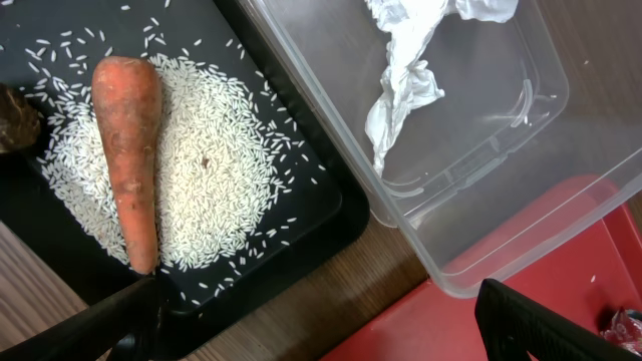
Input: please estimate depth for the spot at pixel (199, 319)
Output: Close to 25.1 cm.
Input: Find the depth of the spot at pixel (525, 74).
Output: It's about 25.9 cm away.
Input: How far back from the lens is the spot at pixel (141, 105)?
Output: It's 19.1 cm away.
